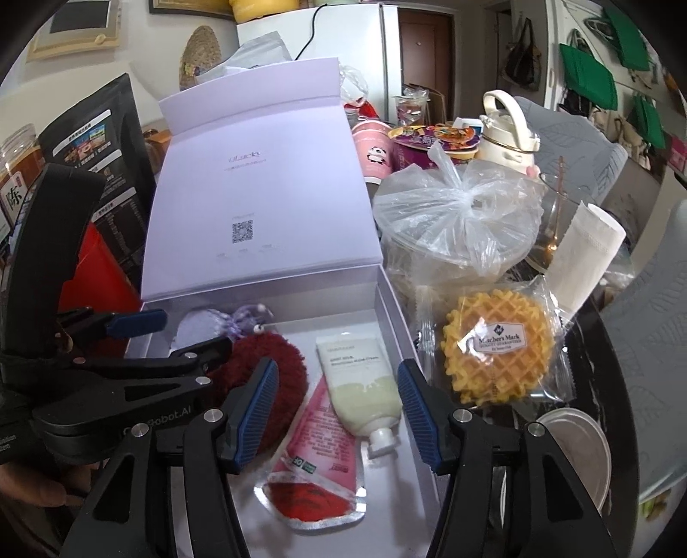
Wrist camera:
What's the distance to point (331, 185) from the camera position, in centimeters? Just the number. 22.1
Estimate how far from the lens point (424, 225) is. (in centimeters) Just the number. 18.2
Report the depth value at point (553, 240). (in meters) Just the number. 0.244
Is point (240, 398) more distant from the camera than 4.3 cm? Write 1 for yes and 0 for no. 1
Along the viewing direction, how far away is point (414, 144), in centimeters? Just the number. 29.0
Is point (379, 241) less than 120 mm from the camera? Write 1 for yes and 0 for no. 0
